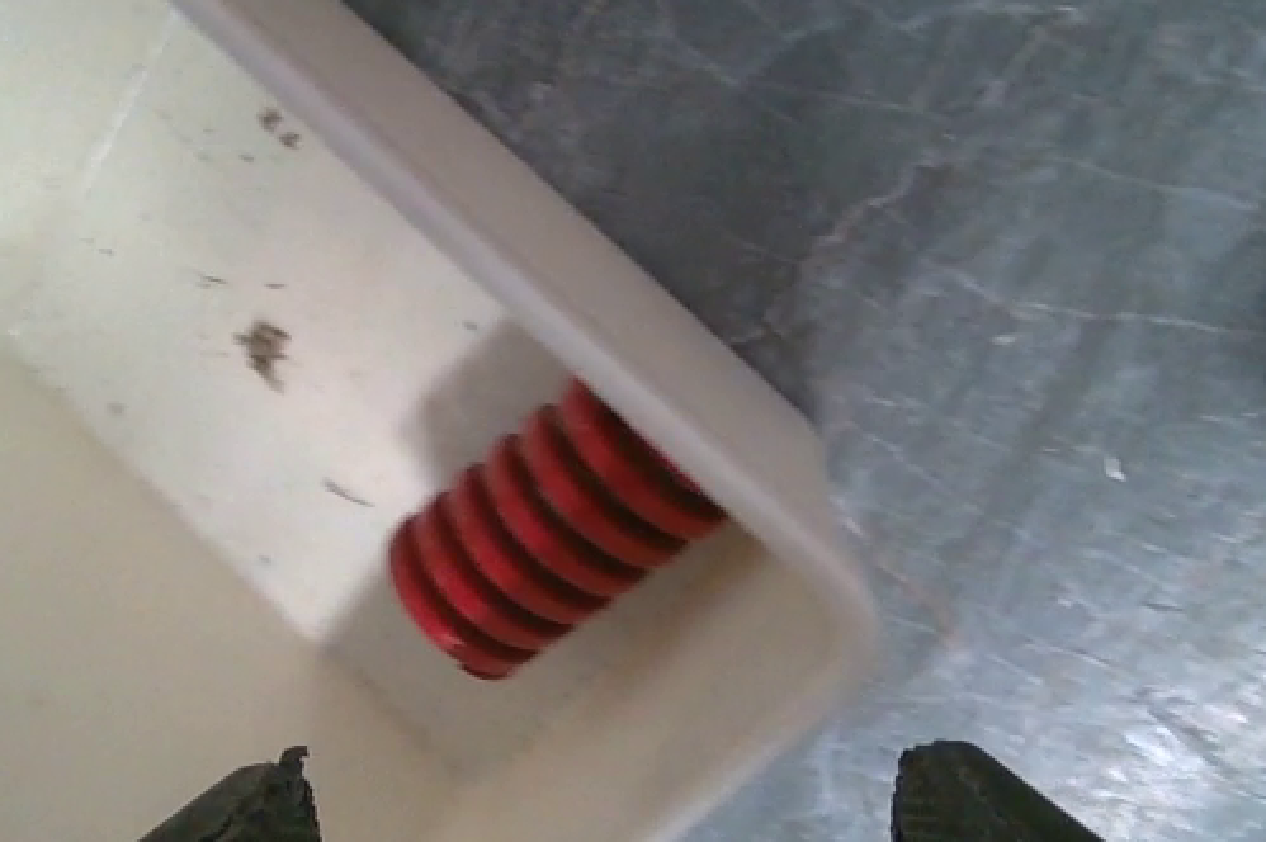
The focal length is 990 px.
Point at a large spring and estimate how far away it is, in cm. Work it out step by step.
Location: (569, 511)
Opposite edges: (486, 461), (600, 607)
Size in pixels = √((600 - 486)² + (607 - 461)²) = 185 px
Actual size ≈ 2.6 cm
Depth = focal length · actual size / size in pixels = 990 · 2.6 / 185 = 13.9 cm
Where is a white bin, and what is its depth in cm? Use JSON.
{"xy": [79, 559], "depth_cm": 16.2}
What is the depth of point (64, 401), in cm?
18.0
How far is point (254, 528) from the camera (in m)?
0.18
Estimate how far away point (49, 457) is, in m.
0.17
